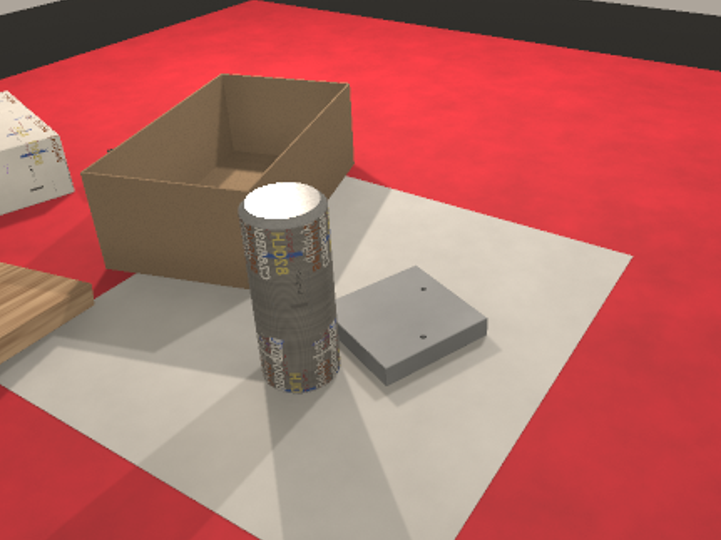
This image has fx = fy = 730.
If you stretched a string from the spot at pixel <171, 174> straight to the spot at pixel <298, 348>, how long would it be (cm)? 31 cm
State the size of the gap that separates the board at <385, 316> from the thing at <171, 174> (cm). 7 cm
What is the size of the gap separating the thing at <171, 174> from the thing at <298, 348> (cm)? 8 cm
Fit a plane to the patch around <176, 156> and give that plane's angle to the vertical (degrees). 0 degrees
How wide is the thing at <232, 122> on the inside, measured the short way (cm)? 14 cm
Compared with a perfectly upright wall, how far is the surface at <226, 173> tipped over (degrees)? 89 degrees
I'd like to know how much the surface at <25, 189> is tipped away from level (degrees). 90 degrees
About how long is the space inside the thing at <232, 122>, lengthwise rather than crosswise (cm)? 24 cm
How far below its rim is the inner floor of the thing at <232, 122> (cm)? 9 cm
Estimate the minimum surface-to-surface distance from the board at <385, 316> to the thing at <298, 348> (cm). 1 cm
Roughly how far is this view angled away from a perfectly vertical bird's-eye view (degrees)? 56 degrees
